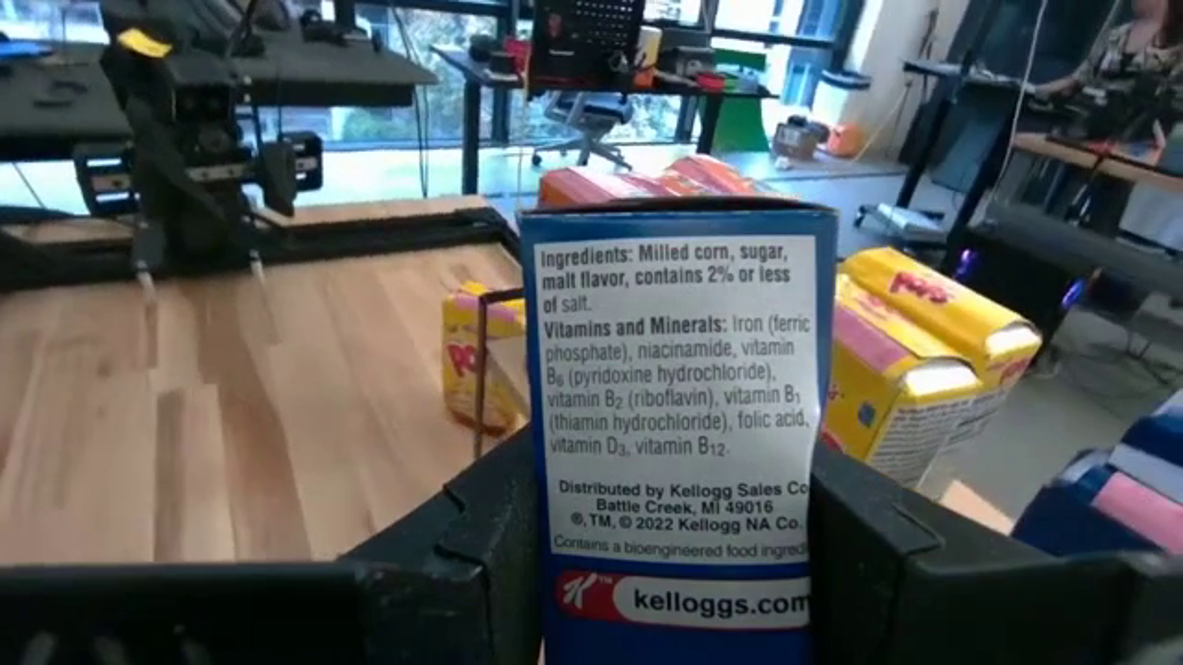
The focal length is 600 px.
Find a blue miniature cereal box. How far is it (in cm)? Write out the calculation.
Position in the image: (677, 436)
Endpoints: (531, 432), (817, 432)
Size in the image = 817 - 531 = 286 px
Real size ~ 3.8 cm
Distance = focal length * real size / size in the image = 600 * 3.8 / 286 = 8.0 cm
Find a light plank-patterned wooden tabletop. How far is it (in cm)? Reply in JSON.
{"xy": [222, 390], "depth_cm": 52.6}
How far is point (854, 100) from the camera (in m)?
4.55
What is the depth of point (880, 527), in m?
0.06
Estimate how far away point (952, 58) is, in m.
3.15
